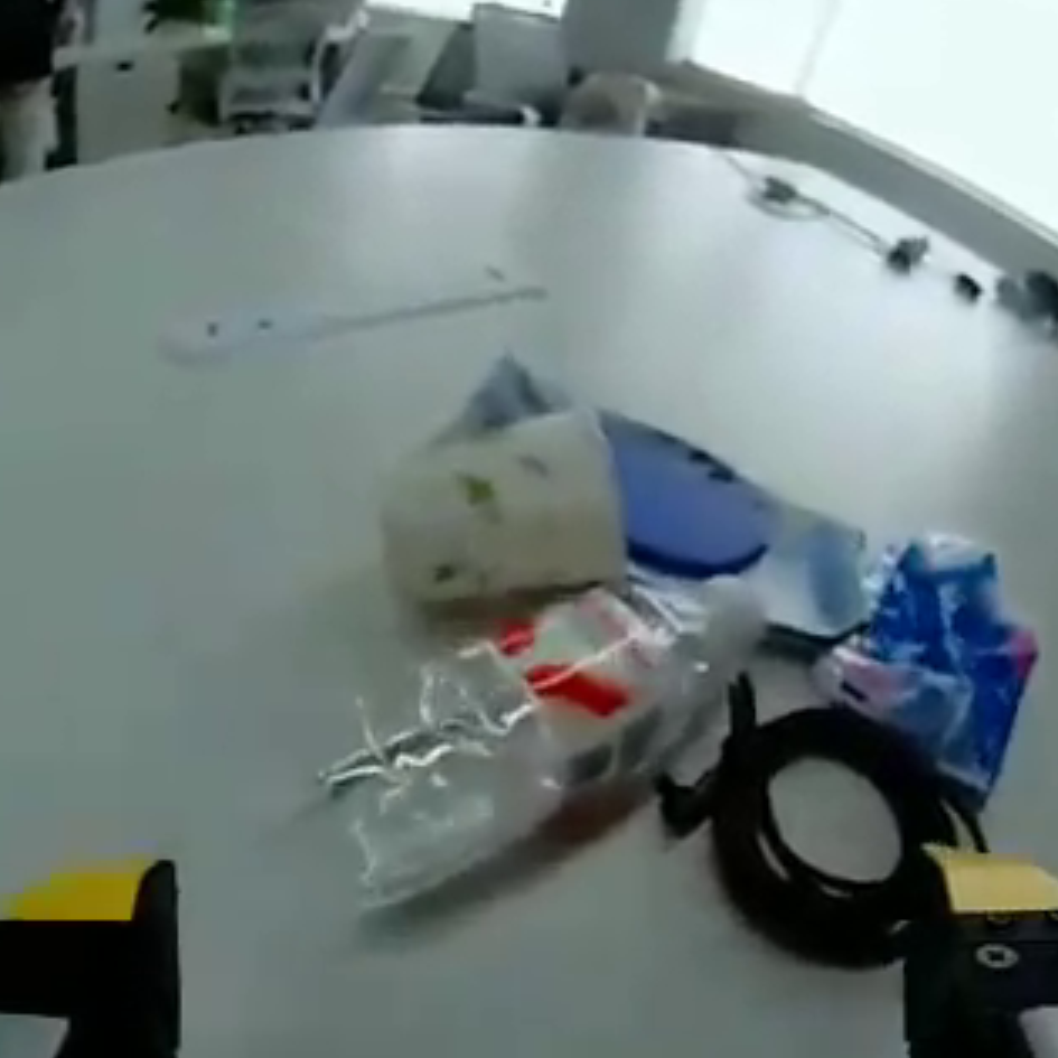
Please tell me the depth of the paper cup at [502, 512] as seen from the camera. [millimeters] Roughly 240 millimeters.
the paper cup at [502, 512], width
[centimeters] Roughly 5.7 centimeters.
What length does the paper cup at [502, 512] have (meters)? Roughly 0.081 meters.
